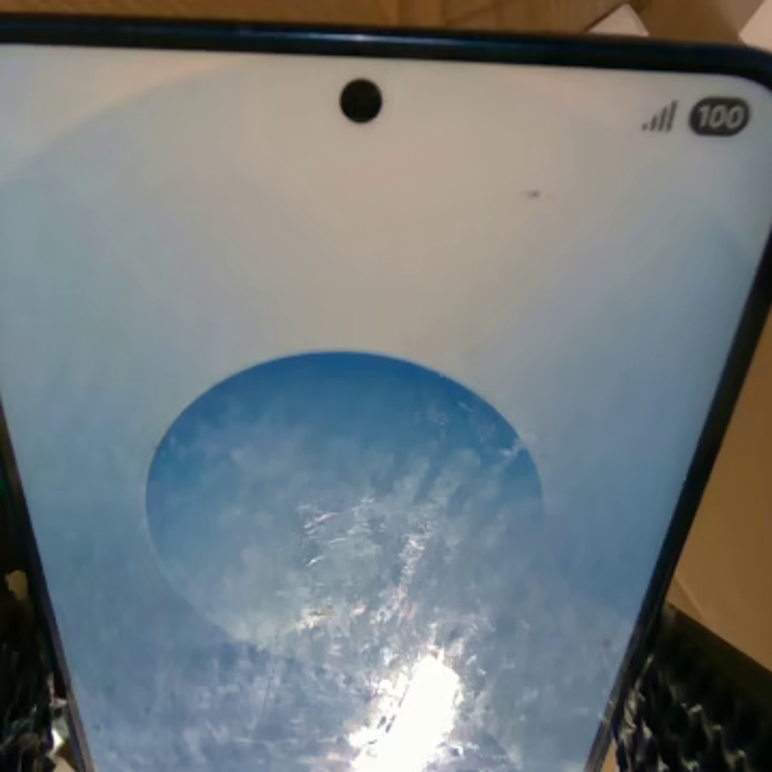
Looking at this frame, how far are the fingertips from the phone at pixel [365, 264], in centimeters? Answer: Something like 5.5 cm.
